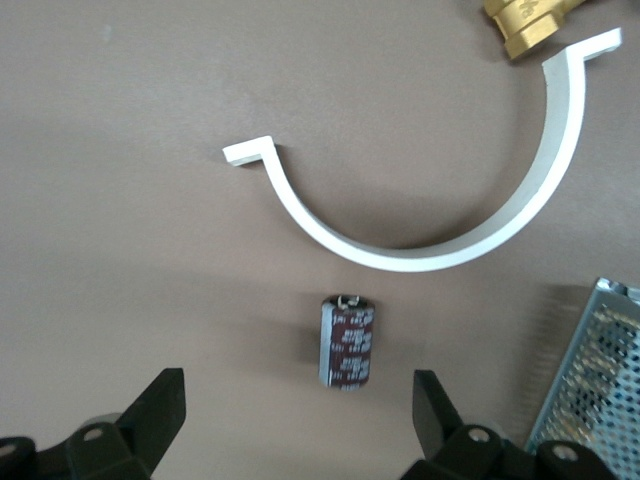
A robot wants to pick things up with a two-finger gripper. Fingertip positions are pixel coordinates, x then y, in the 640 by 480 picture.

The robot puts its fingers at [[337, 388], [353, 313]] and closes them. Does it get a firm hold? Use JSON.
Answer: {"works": false, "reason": "finger_hits_object"}

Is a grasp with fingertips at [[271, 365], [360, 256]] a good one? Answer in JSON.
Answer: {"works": false, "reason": "slips"}

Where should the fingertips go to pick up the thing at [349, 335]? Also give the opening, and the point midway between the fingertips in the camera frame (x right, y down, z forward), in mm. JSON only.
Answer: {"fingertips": [[303, 334], [388, 338]], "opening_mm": 50, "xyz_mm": [14, 55, 231]}

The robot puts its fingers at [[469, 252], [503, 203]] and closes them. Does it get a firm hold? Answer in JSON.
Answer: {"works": false, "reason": "too_narrow"}

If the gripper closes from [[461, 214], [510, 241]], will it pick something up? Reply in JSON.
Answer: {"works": true}

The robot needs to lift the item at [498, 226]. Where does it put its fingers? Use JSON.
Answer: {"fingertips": [[437, 224], [450, 275]]}

